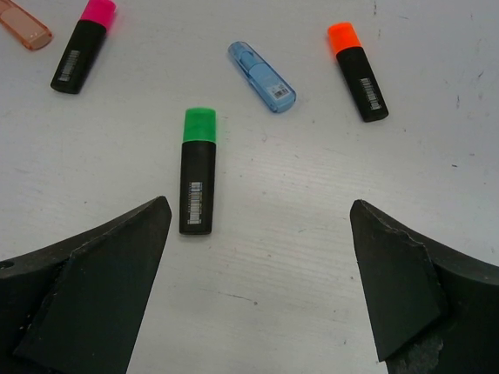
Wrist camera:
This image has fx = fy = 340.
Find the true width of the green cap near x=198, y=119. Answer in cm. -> Approximately 2.5 cm.
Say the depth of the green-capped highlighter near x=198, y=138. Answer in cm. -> Maybe 27.3 cm.
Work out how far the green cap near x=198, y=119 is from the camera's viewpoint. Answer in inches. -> The green cap near x=198, y=119 sits about 11.1 in away.
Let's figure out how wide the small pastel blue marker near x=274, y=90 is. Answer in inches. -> Close to 1.0 in.
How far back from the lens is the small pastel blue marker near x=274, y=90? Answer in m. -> Depth: 0.298 m.
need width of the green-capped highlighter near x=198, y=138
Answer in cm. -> About 2.6 cm.
